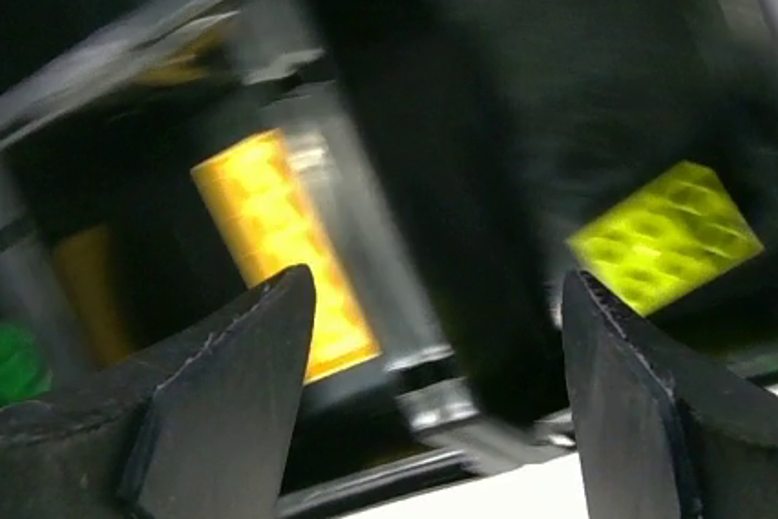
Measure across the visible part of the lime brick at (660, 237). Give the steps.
True size ≈ 3.7 cm
Opposite edges: (632, 196), (695, 290)
Apparent size = √((695 − 632)² + (290 − 196)²) = 113 px
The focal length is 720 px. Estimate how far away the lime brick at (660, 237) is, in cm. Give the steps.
Depth = focal length × true size ÷ apparent size = 720 × 3.7 ÷ 113 = 23.6 cm
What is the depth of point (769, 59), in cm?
17.0
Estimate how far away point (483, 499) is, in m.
0.29
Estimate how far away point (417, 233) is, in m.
0.20
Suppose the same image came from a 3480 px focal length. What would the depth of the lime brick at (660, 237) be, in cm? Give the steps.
Depth = focal length × true size ÷ apparent size = 3480 × 3.7 ÷ 113 = 113.9 cm
